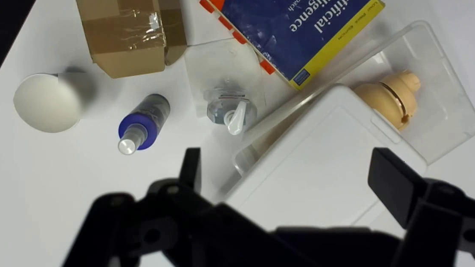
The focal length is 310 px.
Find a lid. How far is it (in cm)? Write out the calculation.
Location: (47, 99)
Edge pixels: (27, 123), (68, 83)
Apparent size = √((68 - 27)² + (123 - 83)²) = 57 px
Real size ≈ 8.2 cm
Depth = focal length · real size / apparent size = 310 · 8.2 / 57 = 44.6 cm
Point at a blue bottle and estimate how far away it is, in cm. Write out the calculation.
Location: (142, 124)
Edge pixels: (130, 112), (156, 138)
Apparent size = √((156 - 130)² + (138 - 112)²) = 37 px
Real size ≈ 4.7 cm
Depth = focal length · real size / apparent size = 310 · 4.7 / 37 = 39.4 cm
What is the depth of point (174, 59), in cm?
49.6
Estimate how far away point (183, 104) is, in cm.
55.6
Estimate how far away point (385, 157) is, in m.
0.14
